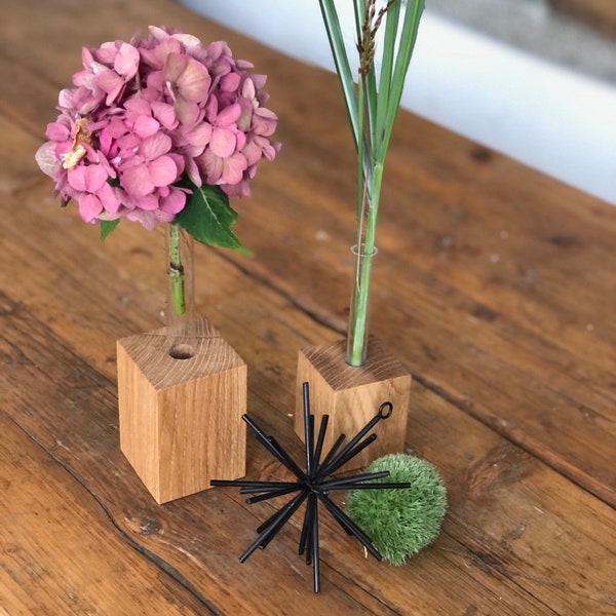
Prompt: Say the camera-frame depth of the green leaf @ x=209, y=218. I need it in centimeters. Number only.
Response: 84.3

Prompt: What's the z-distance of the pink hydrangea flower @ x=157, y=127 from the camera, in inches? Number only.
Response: 31.8

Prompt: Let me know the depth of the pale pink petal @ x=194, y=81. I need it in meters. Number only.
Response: 0.817

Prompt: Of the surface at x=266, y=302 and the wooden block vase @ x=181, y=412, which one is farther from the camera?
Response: surface at x=266, y=302

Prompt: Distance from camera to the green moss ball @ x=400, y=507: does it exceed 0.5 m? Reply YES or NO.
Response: YES

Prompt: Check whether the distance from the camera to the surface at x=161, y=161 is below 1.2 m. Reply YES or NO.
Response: YES

